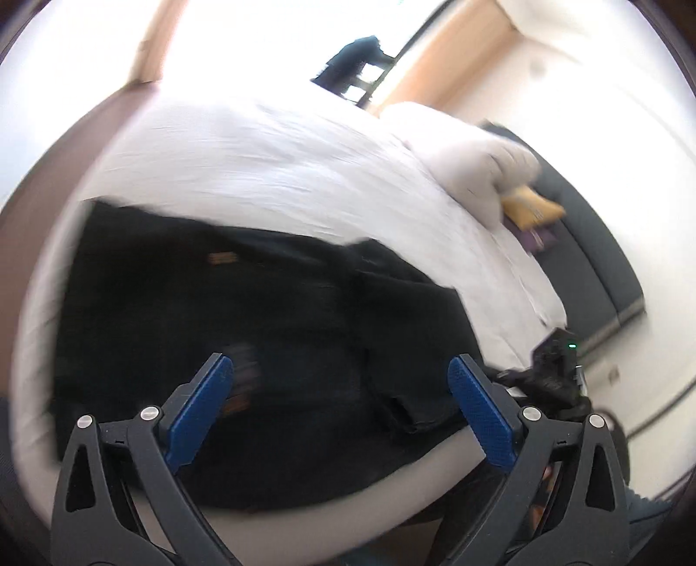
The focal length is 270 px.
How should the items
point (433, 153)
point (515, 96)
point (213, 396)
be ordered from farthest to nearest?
1. point (515, 96)
2. point (433, 153)
3. point (213, 396)

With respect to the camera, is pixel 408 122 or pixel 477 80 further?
pixel 477 80

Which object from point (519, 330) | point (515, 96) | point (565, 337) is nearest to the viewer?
point (565, 337)

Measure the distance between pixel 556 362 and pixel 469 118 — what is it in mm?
2897

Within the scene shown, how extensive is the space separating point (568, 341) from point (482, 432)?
30.5cm

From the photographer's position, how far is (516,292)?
856 mm

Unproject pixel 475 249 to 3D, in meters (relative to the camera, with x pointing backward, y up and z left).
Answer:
(-0.803, 0.111, -0.431)

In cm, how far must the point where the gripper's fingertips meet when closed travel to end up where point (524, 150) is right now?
159.5

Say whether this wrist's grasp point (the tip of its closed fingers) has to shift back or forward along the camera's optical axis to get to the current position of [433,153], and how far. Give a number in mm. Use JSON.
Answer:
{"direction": "forward", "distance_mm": 1060}

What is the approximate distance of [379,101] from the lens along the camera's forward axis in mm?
2262

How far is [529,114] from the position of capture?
1.740 metres

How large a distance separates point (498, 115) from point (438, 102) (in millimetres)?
657

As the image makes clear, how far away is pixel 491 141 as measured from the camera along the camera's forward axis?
102.3 cm

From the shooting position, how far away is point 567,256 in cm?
130.6

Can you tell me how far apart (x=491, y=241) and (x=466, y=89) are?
2329 millimetres

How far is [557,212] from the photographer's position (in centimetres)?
132.1

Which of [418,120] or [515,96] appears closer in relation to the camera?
[418,120]

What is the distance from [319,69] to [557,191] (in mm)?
2135

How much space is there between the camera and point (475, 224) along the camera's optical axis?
3.570 ft

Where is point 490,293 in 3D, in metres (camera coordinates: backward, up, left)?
(-0.622, -0.025, -0.376)

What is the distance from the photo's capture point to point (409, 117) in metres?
1.376

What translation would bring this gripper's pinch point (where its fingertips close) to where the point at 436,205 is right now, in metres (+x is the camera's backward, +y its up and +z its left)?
(-0.684, 0.288, -0.303)

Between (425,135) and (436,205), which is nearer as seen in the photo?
(436,205)

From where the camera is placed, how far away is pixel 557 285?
51.77 inches

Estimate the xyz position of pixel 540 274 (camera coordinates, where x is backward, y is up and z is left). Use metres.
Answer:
(-1.216, 0.052, -1.101)

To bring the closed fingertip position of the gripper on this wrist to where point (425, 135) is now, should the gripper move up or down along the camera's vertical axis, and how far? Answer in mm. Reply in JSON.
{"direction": "up", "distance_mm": 829}

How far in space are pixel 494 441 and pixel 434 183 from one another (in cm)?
115.3
